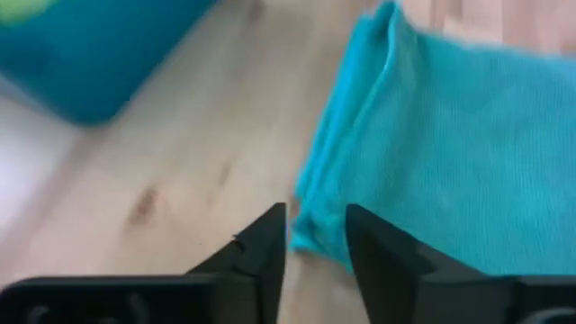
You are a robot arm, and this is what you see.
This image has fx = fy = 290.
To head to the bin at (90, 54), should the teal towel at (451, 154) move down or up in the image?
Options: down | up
up
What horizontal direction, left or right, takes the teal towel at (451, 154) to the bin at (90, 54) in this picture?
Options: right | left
left
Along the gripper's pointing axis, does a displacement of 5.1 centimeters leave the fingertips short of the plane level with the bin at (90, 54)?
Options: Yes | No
No
